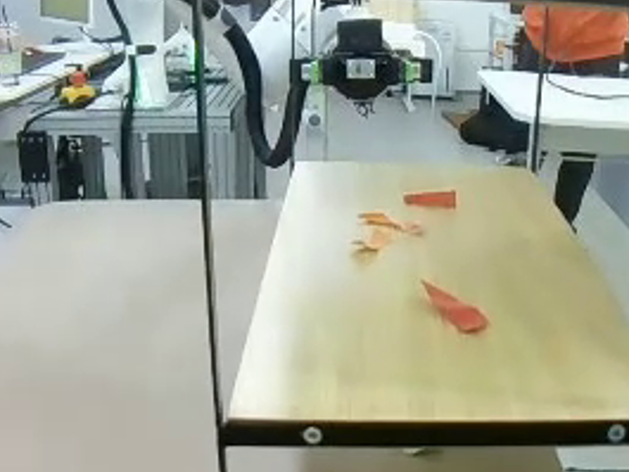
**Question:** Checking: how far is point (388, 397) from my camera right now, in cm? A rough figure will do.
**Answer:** Roughly 36 cm.

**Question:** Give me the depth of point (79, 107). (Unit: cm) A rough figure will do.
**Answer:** Maybe 242 cm.

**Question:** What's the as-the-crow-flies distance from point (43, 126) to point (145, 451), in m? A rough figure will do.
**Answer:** It's about 1.97 m.

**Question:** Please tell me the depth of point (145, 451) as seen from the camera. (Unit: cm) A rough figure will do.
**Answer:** Roughly 60 cm from the viewpoint.

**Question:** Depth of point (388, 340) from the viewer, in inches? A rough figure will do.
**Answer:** Roughly 16 in from the viewpoint.

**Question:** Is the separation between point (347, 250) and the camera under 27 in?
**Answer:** yes

